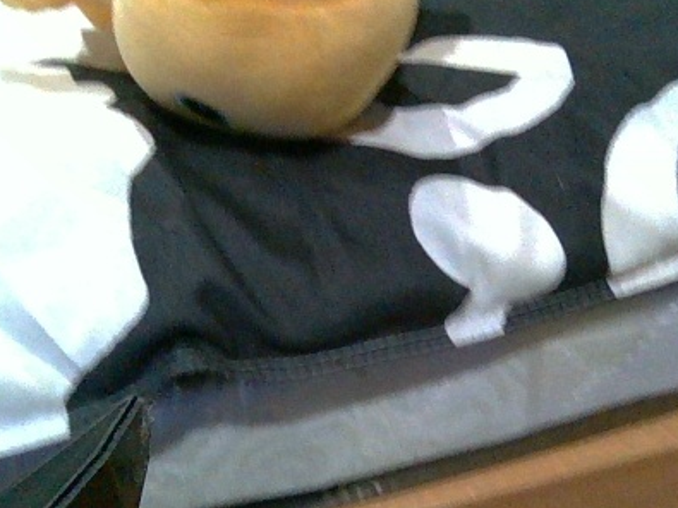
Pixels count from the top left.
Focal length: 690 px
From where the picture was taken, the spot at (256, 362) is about twenty centimetres away.
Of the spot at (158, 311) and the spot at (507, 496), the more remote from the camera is the spot at (507, 496).
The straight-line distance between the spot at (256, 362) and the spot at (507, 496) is eleven centimetres.
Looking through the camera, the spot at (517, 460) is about twenty-four centimetres away.
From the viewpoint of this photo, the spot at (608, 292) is twenty-one centimetres away.
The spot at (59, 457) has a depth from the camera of nine centimetres.
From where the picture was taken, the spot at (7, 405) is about eighteen centimetres away.
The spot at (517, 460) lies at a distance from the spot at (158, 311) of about fourteen centimetres.
